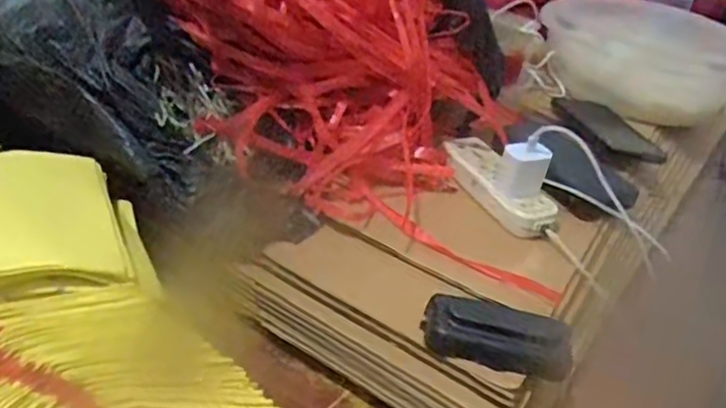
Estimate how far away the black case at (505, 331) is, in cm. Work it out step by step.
Edge pixels: (421, 322), (572, 362)
True size ≈ 11.3 cm
Size in pixels = sqrt((572 - 421)^2 + (362 - 322)^2) = 156 px
Focal length ≈ 660 px
Distance from the camera = focal length * true size / size in pixels = 660 * 11.3 / 156 = 47.8 cm
